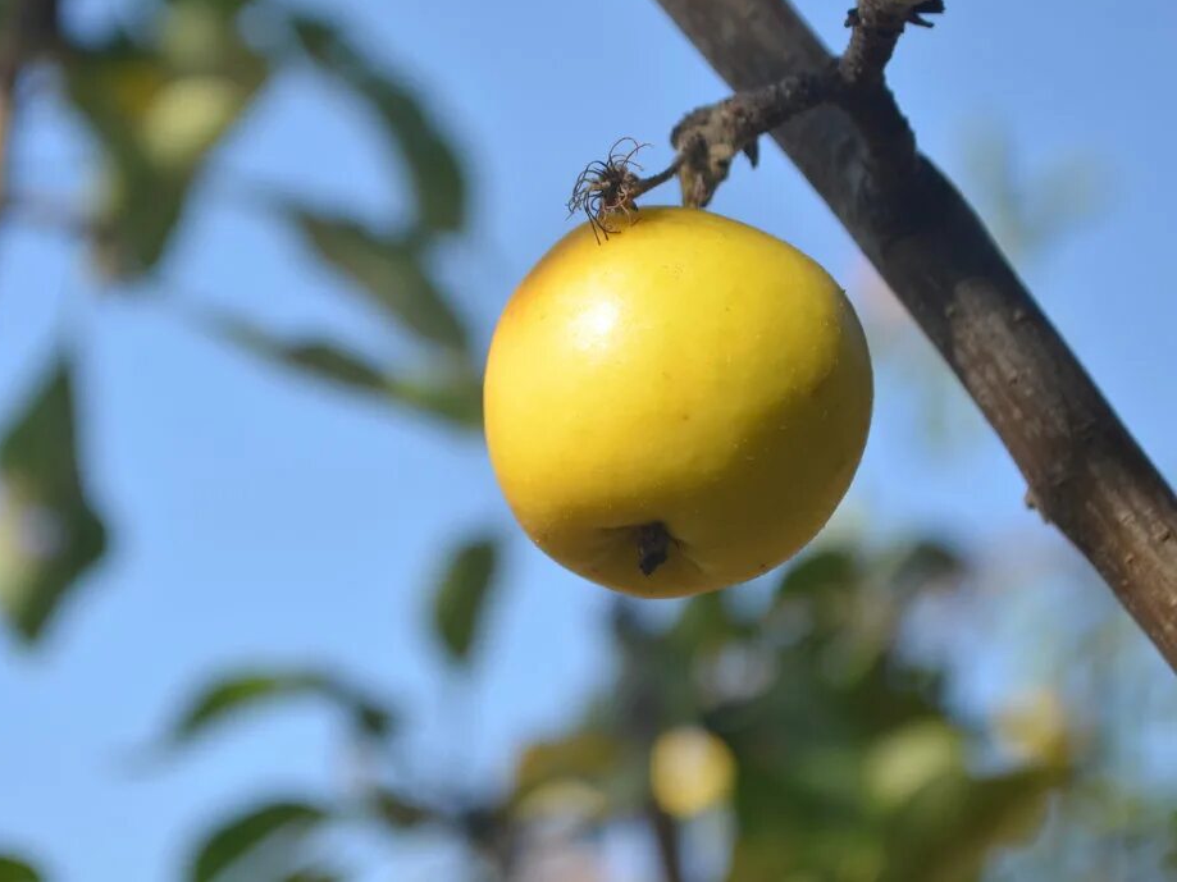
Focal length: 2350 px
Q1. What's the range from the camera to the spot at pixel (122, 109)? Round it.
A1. about 69 cm

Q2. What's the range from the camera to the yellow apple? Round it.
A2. about 37 cm

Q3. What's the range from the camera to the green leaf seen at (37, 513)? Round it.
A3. about 66 cm

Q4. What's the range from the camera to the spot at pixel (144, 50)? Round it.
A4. about 70 cm

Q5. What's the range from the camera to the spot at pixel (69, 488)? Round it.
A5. about 67 cm

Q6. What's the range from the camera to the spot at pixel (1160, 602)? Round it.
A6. about 35 cm

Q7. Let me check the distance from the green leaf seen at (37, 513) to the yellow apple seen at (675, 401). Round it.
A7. about 32 cm

